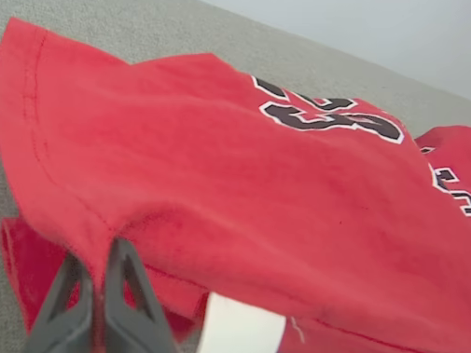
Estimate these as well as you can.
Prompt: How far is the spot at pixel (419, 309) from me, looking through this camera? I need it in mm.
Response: 210

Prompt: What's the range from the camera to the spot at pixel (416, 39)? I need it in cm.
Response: 79.0

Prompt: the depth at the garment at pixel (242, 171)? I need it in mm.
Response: 196

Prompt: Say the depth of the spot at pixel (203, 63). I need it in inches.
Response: 9.5

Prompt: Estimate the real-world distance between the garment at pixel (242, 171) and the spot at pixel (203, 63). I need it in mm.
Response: 75

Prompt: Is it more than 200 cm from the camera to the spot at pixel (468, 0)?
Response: No

